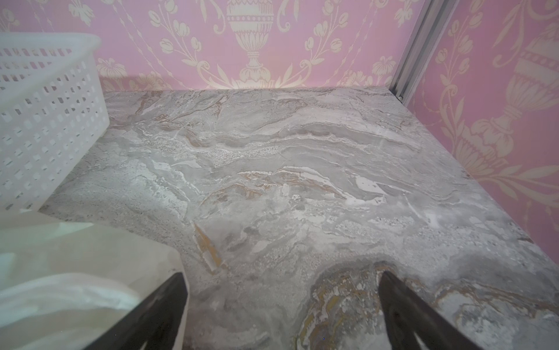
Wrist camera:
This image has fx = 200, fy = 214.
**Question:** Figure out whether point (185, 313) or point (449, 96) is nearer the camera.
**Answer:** Comparing how far point (449, 96) and point (185, 313) are from the camera, the nearer is point (185, 313).

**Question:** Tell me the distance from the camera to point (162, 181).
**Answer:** Point (162, 181) sits 23.1 centimetres from the camera.

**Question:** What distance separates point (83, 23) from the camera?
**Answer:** The photo places point (83, 23) at a depth of 33.0 centimetres.

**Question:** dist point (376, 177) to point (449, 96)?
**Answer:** Taking depth into account, point (376, 177) and point (449, 96) are 24.5 centimetres apart.

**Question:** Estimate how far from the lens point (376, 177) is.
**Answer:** The distance from the camera to point (376, 177) is 24.4 centimetres.

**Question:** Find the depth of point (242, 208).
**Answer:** The distance between the camera and point (242, 208) comes out to 20.8 centimetres.

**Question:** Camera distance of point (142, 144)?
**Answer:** The camera sees point (142, 144) at a depth of 27.3 centimetres.

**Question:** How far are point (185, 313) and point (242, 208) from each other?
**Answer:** Straight-line distance, point (185, 313) to point (242, 208): 9.2 centimetres.

